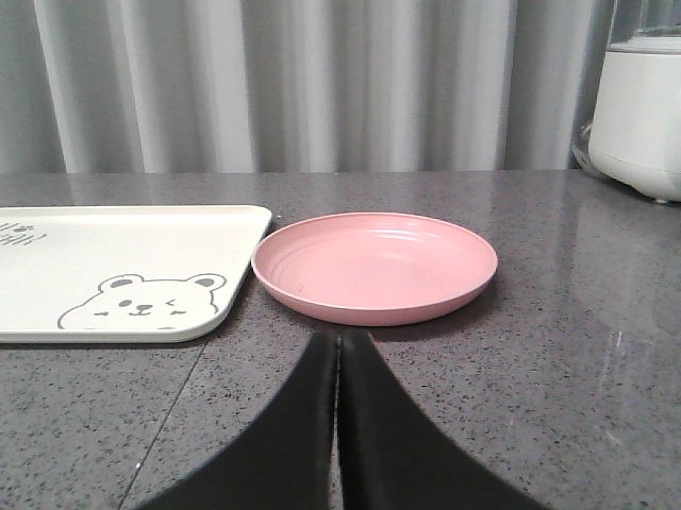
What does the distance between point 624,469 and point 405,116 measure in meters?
0.589

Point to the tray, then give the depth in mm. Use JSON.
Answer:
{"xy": [118, 266], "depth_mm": 468}

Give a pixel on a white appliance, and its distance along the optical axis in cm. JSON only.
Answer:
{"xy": [643, 101], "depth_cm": 58.2}

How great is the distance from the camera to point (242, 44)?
73.1 cm

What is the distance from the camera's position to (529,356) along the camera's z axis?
0.336m

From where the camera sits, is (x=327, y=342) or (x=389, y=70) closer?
(x=327, y=342)

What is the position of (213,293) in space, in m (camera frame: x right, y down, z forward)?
(-0.099, 0.042, 0.413)

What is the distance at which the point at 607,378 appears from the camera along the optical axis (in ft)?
1.029

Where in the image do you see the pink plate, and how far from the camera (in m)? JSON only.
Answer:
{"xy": [376, 264], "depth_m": 0.455}

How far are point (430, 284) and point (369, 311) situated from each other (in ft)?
0.311

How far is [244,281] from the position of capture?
1.445 ft

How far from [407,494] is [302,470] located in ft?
0.044

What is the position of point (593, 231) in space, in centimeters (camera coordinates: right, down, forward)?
(25.4, -0.9, 53.8)

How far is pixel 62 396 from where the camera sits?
0.309 m

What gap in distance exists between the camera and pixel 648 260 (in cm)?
46.6

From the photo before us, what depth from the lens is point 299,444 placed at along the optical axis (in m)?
0.073

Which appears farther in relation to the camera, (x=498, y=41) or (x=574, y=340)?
(x=498, y=41)

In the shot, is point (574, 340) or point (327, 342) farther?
point (574, 340)

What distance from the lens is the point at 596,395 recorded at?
0.300m

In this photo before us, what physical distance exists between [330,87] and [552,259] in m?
0.421
